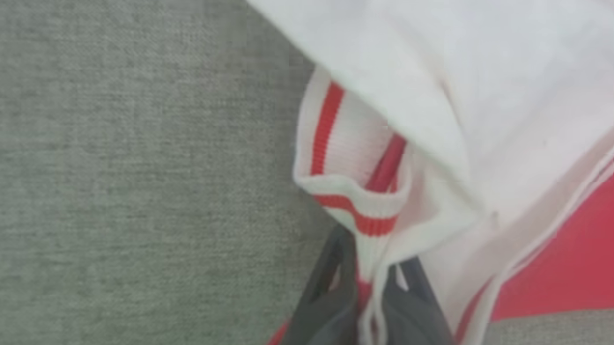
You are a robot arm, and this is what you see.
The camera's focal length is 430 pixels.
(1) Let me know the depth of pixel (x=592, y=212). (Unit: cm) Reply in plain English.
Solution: Somewhere near 13.9 cm.
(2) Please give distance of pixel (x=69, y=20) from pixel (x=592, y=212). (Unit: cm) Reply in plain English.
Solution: Somewhere around 17.3 cm.
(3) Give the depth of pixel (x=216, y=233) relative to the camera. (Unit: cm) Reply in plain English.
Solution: Maybe 12.5 cm.
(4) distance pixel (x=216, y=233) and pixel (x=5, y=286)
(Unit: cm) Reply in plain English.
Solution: Close to 5.2 cm.
